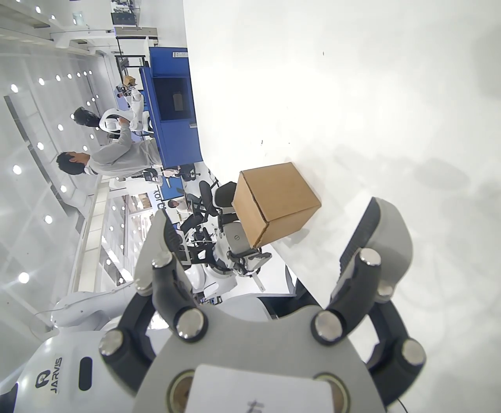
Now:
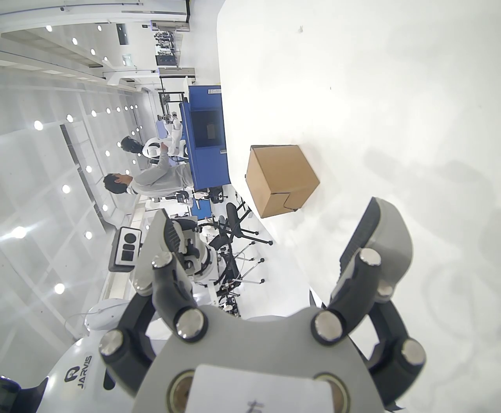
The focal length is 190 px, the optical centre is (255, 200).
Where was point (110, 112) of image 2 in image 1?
[60, 79]
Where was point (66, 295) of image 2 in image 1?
[32, 283]
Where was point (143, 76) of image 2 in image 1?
[97, 36]
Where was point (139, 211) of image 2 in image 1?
[103, 191]
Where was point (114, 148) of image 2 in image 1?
[68, 121]
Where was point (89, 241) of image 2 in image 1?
[49, 225]
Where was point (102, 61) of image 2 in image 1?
[49, 20]
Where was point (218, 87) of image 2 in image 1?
[184, 49]
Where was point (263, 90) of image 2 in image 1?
[236, 54]
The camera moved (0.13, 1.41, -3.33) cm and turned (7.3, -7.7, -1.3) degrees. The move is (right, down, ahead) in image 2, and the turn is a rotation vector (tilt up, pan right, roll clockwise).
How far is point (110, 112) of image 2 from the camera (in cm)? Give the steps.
Same point in image 1: (60, 79)
Lens distortion: too large to triangulate
Depth ~ 553.0 cm
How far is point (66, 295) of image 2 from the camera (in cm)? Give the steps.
Same point in image 1: (32, 283)
Lens distortion: too large to triangulate
Depth ~ 363.1 cm
